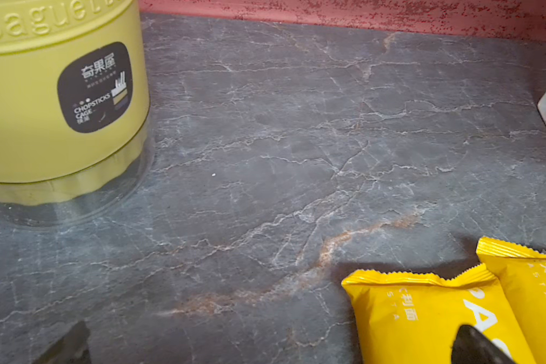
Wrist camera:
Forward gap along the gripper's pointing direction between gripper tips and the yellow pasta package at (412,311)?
0.061 m along the approach axis.

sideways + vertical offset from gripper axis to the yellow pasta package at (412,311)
Go 0.069 m to the right and 0.063 m down.

